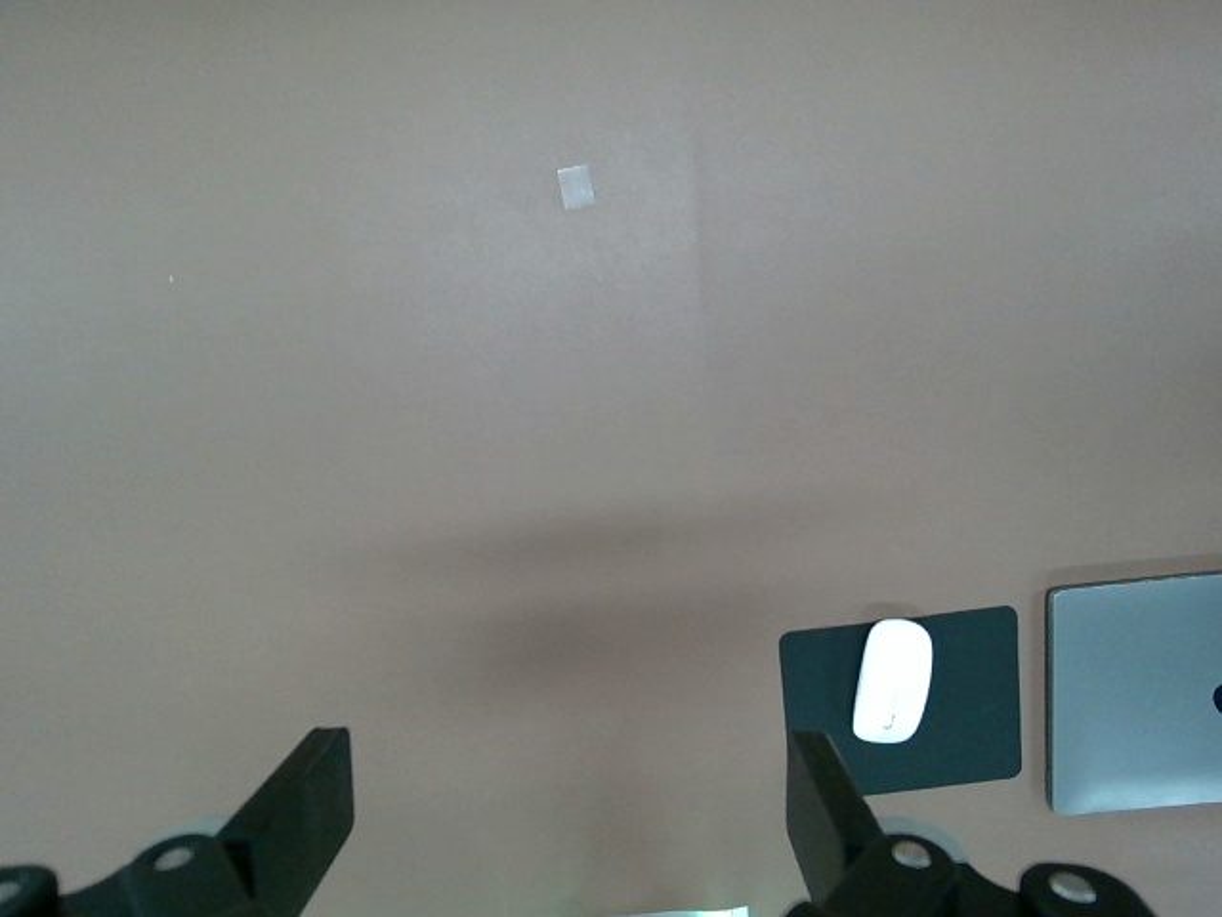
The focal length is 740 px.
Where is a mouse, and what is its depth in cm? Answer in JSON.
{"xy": [894, 682], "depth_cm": 62.5}
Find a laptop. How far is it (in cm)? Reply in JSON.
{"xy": [1138, 690], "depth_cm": 64.1}
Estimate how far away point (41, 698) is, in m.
0.64
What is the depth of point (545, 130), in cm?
56.5
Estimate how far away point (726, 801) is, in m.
0.66
